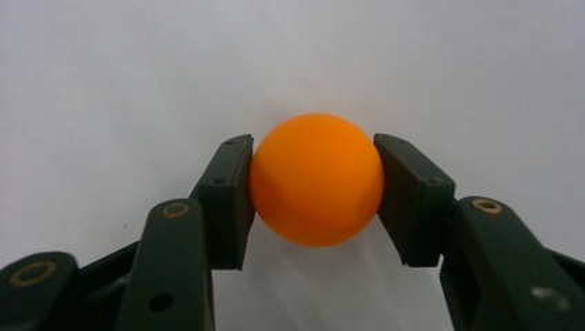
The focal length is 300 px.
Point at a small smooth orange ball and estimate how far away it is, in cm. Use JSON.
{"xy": [315, 170], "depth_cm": 8.5}
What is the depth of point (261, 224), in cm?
11.8
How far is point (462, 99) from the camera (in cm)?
11.3
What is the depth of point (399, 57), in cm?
11.5
